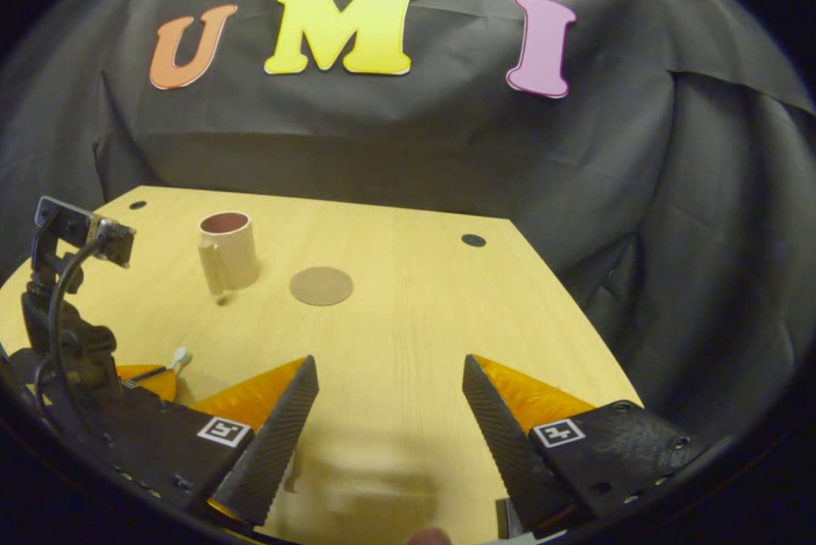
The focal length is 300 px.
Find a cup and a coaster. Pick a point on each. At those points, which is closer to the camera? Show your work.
Cup: at (228, 236), depth: about 33.7 cm
Coaster: at (322, 285), depth: about 41.4 cm
Comparison: 33.7 < 41.4
Answer: cup
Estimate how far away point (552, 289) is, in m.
0.453
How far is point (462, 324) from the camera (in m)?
0.371
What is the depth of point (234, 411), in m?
0.079
